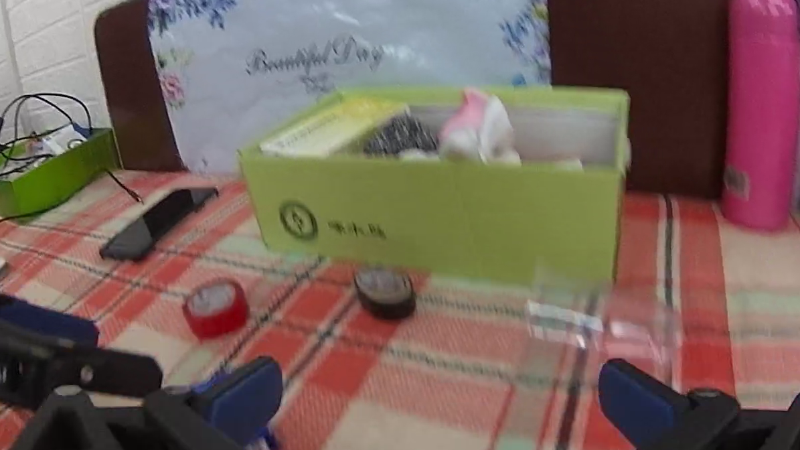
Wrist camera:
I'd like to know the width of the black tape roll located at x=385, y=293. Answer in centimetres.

3.9 centimetres

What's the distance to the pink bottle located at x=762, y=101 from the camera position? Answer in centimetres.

30.7 centimetres

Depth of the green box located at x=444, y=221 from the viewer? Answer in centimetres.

32.0 centimetres

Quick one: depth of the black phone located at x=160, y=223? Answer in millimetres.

457 millimetres

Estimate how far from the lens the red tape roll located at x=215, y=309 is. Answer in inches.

12.1 inches

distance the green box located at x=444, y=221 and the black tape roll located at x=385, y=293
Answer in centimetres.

5.9 centimetres

